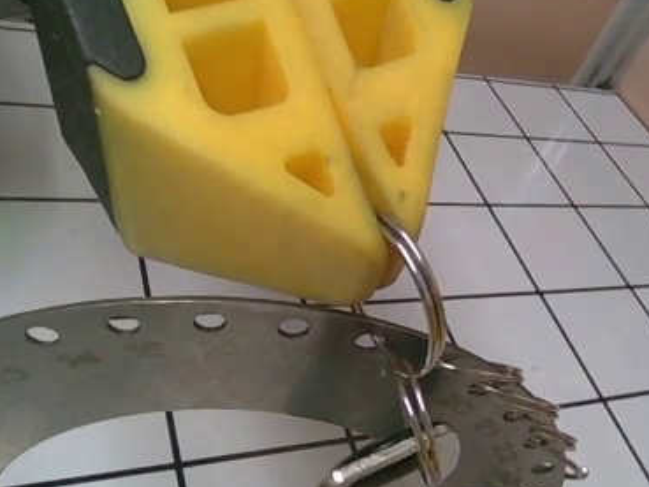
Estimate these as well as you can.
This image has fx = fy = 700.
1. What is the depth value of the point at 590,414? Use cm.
47
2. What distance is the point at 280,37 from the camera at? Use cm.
8
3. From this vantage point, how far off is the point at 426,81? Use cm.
9
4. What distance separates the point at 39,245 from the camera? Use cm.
44
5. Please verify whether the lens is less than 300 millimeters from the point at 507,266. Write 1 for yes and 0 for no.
0
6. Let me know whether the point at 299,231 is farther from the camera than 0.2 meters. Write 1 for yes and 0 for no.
0
